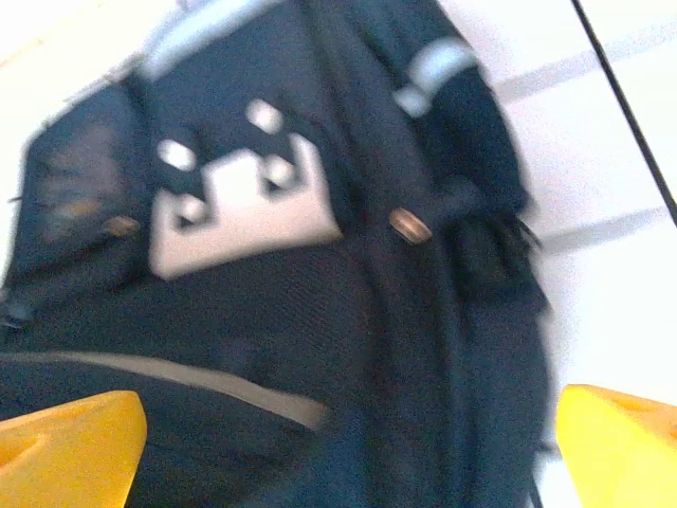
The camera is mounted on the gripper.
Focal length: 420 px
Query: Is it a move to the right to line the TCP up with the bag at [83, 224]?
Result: No
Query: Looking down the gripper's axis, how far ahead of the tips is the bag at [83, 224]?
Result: About 7.7 in, forward only.
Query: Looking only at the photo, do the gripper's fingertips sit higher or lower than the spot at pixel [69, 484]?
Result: In the photo, the gripper's fingertips appear higher than the spot at pixel [69, 484].
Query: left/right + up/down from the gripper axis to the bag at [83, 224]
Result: Move 7.0 in to the left and 1.3 in down.
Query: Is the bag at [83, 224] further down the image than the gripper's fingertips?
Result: No.
